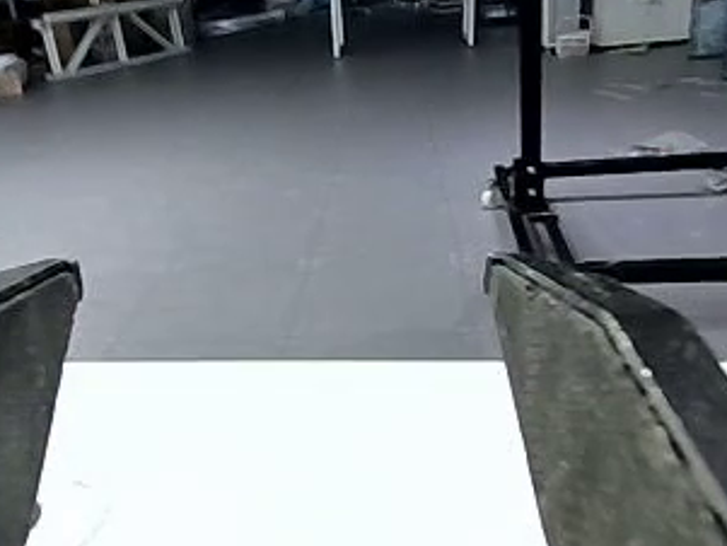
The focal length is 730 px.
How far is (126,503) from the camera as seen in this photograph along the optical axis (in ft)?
0.95

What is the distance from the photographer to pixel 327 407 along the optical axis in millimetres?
337

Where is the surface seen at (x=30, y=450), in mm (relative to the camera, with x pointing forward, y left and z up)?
(81, 38, -21)

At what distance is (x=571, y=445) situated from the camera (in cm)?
8.0

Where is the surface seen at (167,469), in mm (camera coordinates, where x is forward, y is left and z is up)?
(305, 83, -83)

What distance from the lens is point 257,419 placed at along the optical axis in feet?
1.09

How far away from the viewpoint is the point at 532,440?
3.63 inches

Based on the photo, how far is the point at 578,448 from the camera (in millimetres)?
78

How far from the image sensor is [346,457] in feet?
1.01

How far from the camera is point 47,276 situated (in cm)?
8.8

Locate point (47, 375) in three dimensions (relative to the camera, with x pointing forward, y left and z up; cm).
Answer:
(8.7, 3.9, -1.3)

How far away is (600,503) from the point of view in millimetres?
74
